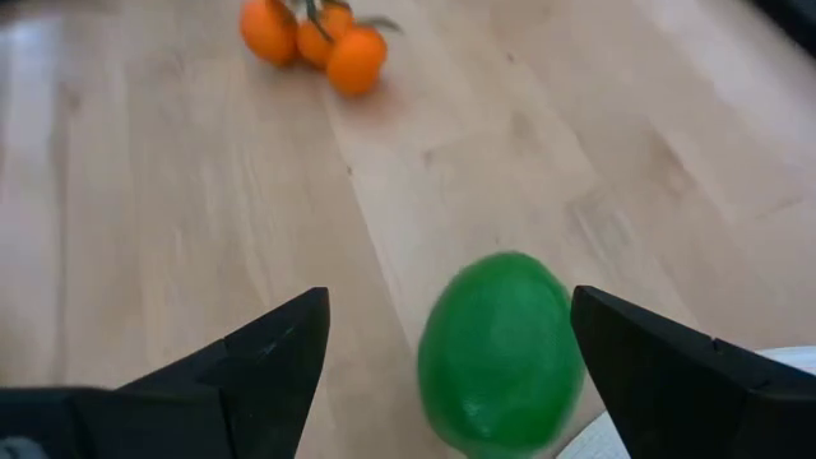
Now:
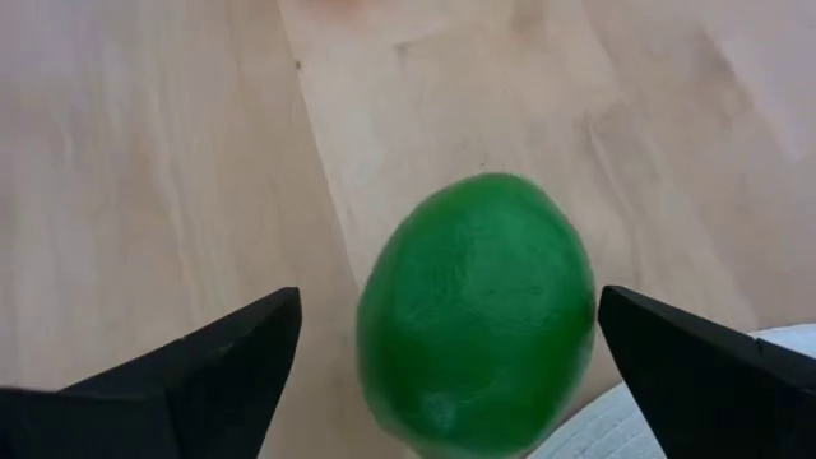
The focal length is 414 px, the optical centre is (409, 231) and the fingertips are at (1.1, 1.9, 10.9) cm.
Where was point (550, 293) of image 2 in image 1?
[552, 337]
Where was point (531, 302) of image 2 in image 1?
[538, 344]
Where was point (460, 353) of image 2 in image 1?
[494, 378]
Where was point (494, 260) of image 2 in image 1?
[512, 316]
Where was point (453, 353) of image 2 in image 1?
[489, 379]
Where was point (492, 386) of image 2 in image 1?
[518, 400]
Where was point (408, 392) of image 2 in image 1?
[458, 408]
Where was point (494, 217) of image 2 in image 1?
[508, 285]
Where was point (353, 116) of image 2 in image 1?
[395, 209]
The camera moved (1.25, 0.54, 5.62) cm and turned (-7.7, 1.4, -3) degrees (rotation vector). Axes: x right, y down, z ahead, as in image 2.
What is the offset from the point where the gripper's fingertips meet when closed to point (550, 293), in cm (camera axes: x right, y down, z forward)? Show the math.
Same point in image 1: (552, 337)
Lens distortion: small, but the point shifts too little to triangulate reliably
Depth ≈ 10.6 cm
Right of the camera = (x - centre x) × depth / focal length = (550 - 409) × 10.6 / 414 = 3.6 cm
Down from the camera = (y - centre y) × depth / focal length = (293 - 231) × 10.6 / 414 = 1.6 cm
Offset = (right, down, depth) - fingertips = (3.6, 1.6, 10.6) - (1.1, 1.9, 10.9) = (2.5, -0.3, -0.3) cm
Is that point where the fingertips would close? maybe
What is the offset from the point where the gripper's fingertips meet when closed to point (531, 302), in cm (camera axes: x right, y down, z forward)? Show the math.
Same point in image 1: (538, 344)
Lens distortion: small, but the point shifts too little to triangulate reliably
Depth ≈ 10.5 cm
Right of the camera = (x - centre x) × depth / focal length = (531 - 409) × 10.5 / 414 = 3.1 cm
Down from the camera = (y - centre y) × depth / focal length = (302 - 231) × 10.5 / 414 = 1.8 cm
Offset = (right, down, depth) - fingertips = (3.1, 1.8, 10.5) - (1.1, 1.9, 10.9) = (2.0, -0.1, -0.4) cm
Is that point where the fingertips would close? maybe
